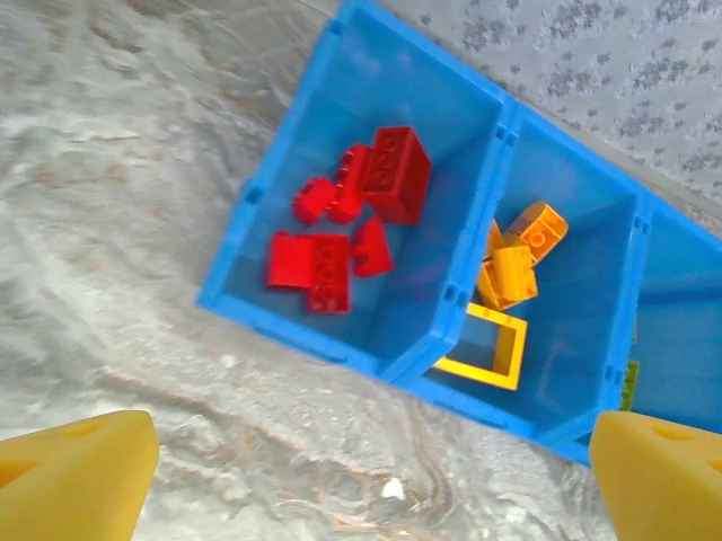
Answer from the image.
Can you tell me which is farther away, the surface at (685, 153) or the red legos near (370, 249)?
surface at (685, 153)

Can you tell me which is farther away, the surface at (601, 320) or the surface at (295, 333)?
surface at (601, 320)

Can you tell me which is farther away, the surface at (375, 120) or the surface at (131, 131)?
surface at (375, 120)

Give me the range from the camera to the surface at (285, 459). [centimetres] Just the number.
34.9

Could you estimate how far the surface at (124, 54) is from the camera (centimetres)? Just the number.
35.2

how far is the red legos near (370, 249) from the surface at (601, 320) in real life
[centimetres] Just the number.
19.9

